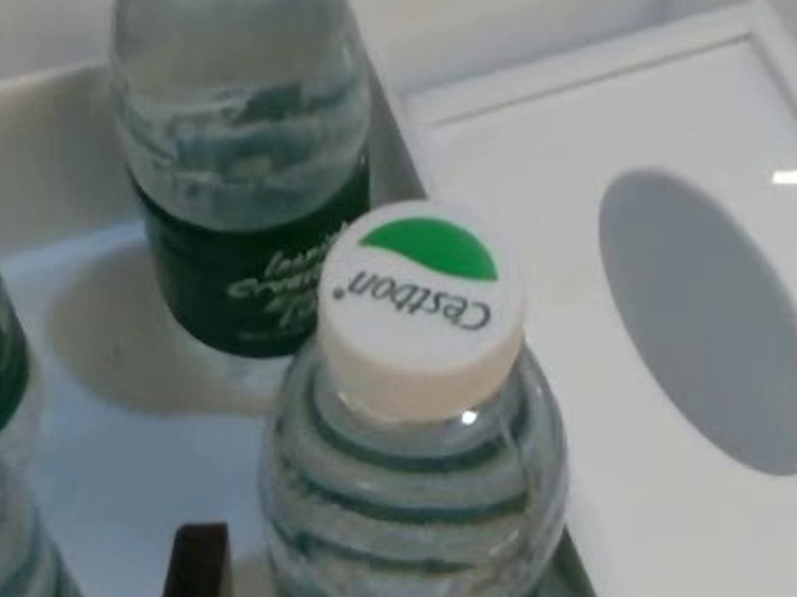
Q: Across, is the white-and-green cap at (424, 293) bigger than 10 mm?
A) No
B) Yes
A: B
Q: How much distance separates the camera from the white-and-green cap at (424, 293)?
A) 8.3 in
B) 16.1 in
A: A
